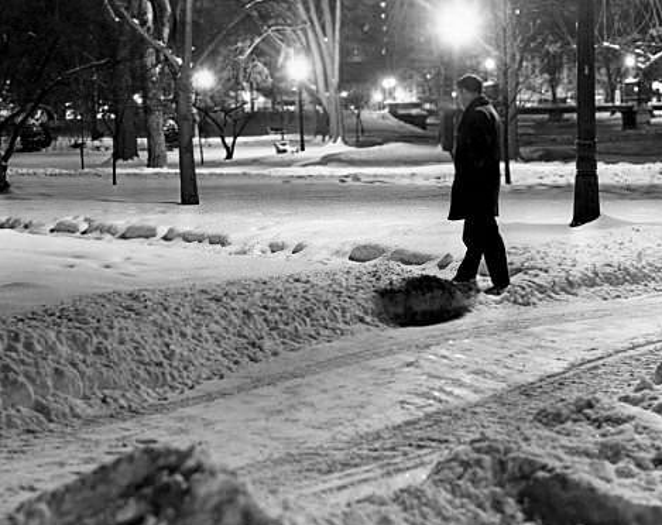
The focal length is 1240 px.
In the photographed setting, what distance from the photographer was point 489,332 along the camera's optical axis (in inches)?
388

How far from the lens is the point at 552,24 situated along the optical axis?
5324 cm

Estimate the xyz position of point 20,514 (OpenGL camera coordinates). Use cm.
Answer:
(-122, -99, -488)

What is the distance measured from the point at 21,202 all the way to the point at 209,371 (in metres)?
15.1

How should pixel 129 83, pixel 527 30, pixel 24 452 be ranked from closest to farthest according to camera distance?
pixel 24 452 → pixel 129 83 → pixel 527 30

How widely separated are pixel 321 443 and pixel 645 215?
39.2 feet

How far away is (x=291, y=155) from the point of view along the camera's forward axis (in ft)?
127

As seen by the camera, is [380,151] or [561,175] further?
[380,151]

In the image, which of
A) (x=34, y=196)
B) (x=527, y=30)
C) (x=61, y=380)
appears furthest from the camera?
(x=527, y=30)

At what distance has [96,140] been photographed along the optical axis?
2384 inches

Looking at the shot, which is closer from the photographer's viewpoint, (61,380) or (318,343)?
(61,380)

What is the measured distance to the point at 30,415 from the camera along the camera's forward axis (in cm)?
740

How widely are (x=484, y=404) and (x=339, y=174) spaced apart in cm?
2229

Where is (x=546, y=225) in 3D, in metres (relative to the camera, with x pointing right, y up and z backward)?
(2.85, 0.50, -16.33)

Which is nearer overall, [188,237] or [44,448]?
[44,448]

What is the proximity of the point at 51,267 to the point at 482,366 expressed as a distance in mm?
5648

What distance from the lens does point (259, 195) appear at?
23.1 meters

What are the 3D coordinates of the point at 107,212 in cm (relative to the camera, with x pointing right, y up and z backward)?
(-358, 81, -1980)

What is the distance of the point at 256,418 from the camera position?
731 centimetres

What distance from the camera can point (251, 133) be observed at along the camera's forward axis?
68092 millimetres

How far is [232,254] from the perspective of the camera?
48.0 ft

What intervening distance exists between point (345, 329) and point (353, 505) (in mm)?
4609

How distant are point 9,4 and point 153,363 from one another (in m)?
25.0
